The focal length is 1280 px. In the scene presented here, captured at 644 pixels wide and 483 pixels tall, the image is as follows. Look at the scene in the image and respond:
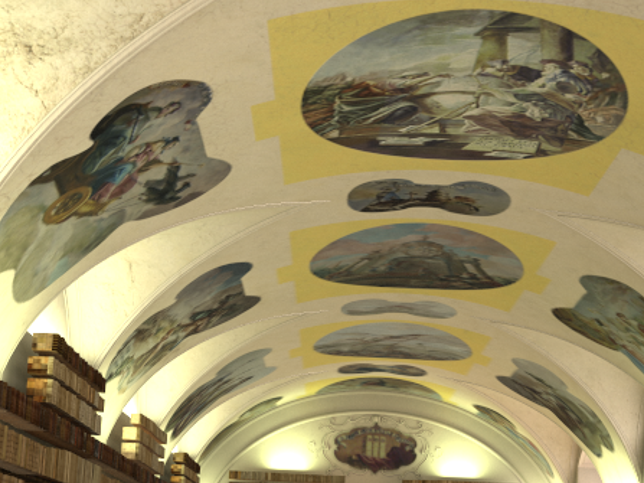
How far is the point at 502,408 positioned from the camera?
3507 centimetres

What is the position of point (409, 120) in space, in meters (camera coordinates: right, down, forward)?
(1.09, -1.50, 16.10)

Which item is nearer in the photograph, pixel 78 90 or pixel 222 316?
pixel 78 90

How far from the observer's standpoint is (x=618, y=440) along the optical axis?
2828 cm

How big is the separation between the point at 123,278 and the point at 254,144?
16.3 feet

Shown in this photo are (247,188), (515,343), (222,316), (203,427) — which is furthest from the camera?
(203,427)

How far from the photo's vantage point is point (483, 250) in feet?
71.3

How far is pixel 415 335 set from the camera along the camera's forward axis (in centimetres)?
2954

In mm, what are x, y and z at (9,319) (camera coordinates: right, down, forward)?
(-3819, 951, 15508)

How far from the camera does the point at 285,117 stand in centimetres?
1544

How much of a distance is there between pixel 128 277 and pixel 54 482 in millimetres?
3900

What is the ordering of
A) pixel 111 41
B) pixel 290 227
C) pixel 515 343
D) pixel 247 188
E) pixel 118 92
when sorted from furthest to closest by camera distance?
pixel 515 343, pixel 290 227, pixel 247 188, pixel 118 92, pixel 111 41

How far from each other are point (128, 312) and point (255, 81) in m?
7.26

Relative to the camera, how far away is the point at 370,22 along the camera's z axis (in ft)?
43.5

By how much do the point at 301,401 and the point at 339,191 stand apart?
66.0ft

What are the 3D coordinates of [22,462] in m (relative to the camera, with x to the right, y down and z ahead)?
(-3.55, 2.61, 14.93)

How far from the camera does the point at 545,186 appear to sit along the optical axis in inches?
709

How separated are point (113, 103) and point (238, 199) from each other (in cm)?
494

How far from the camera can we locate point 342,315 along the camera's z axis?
89.7ft

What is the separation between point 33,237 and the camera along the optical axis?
1461cm

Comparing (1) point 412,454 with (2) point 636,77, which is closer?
(2) point 636,77

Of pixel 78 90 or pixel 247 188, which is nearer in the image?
pixel 78 90

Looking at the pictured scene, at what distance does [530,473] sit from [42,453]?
24.0 metres
